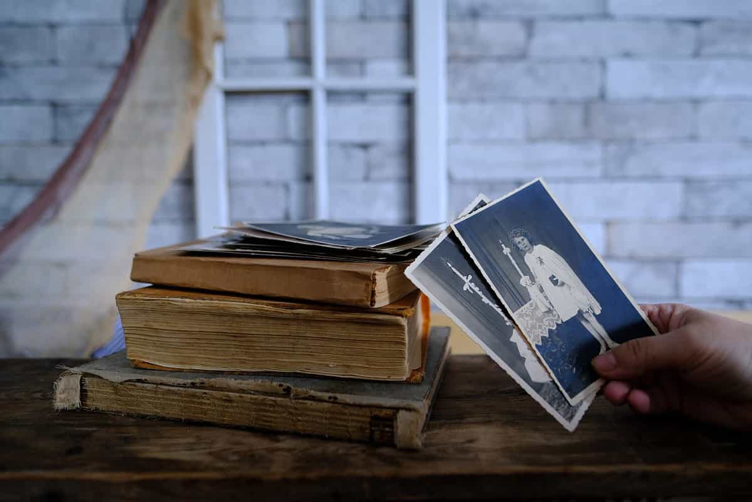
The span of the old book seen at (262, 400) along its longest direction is 23.6 cm.
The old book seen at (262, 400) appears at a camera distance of 45.5 cm.
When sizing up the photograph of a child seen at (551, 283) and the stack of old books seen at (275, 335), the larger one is the stack of old books.
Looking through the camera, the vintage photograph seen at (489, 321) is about 45.1 cm away.
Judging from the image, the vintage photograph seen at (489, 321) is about 14.2 cm long.
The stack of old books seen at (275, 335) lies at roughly 46.0 cm from the camera.
